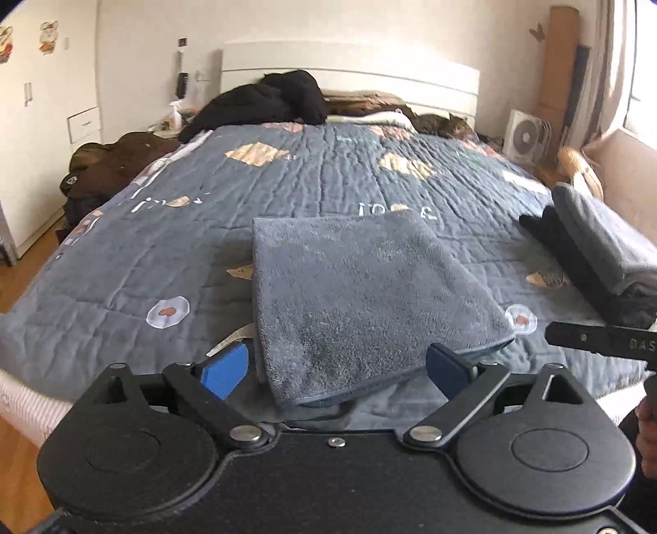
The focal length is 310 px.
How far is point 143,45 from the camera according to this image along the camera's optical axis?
141.6 centimetres

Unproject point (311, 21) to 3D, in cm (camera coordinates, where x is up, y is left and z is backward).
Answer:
(158.0, 15.1, -147.1)

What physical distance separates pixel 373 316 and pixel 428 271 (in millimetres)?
126

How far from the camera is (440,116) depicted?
1.626 metres

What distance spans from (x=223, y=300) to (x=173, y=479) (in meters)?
0.402

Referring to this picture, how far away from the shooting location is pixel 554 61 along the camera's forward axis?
132.8cm

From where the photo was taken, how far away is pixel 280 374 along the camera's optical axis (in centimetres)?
29.8

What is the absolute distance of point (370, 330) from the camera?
34.1 centimetres

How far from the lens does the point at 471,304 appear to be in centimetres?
37.8

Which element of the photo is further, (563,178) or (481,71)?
(481,71)

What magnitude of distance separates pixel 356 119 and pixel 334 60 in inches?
20.54

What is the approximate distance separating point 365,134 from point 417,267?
1064mm

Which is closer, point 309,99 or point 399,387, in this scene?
point 399,387

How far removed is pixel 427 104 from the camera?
5.750 feet

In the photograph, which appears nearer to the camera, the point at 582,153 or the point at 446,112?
the point at 582,153

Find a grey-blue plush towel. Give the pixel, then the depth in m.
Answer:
[361,296], 0.389 m

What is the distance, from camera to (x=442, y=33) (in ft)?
4.916

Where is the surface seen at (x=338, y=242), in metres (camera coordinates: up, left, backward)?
(0.044, -0.005, -0.487)
